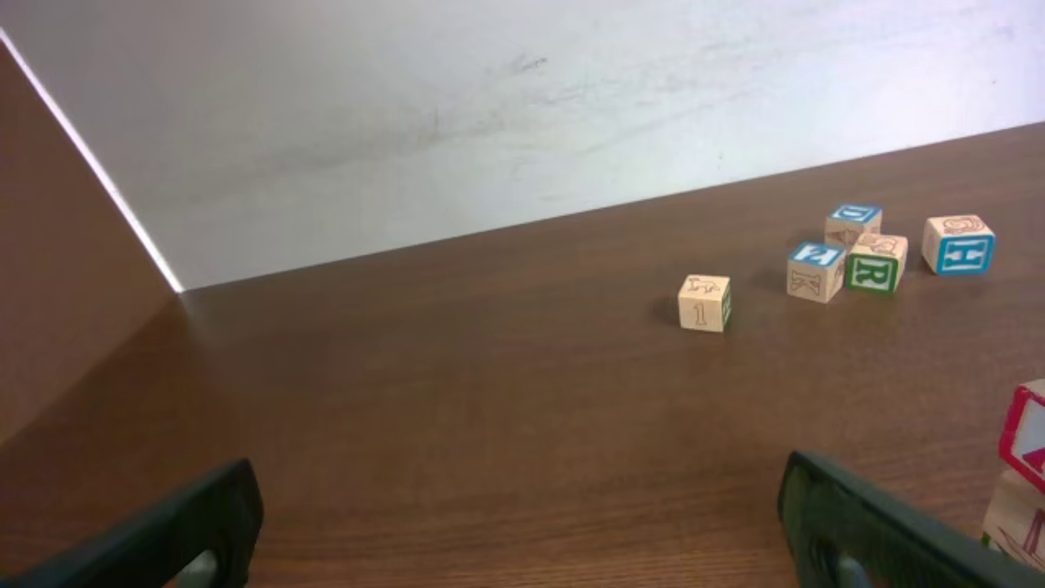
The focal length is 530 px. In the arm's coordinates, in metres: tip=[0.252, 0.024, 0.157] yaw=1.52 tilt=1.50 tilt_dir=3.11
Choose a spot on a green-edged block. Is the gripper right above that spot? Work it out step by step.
Green-edged block: pixel (872, 271)
Going straight down, the gripper lands: below the picture
Gap right in the picture ≈ 0.219 m
Gap up in the picture ≈ 0.264 m
Picture right, in the arm's axes = (cos(yaw), sin(yaw)) = (cos(1.52), sin(1.52)) = (0.051, 0.999)
Picture up, in the arm's axes = (-sin(yaw), cos(yaw)) = (-0.999, 0.051)
Move = gap right × picture right + gap up × picture up = 0.219 × (0.051, 0.999) + 0.264 × (-0.999, 0.051) = (-0.253, 0.232) m
Target = tip + move = (0.252, 0.024) + (-0.253, 0.232) = (-0.001, 0.256) m
Distance to move = √((-0.253)² + 0.232²) = 0.343 m
Lined up (within 0.02 m)? 0.343 ≥ 0.02, so no
